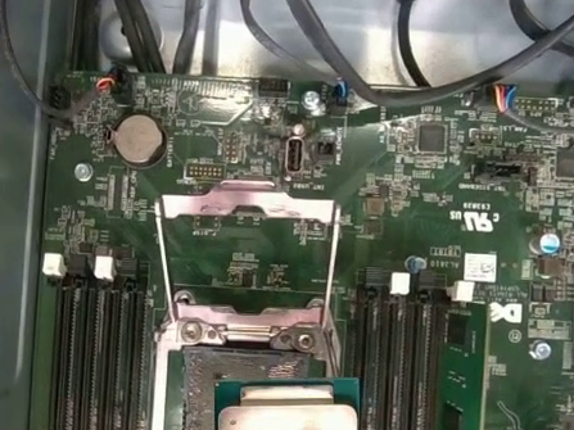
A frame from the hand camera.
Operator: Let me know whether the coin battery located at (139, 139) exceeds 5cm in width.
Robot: nope
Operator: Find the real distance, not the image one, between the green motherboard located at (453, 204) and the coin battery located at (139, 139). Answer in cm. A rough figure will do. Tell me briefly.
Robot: I'd say 13cm.
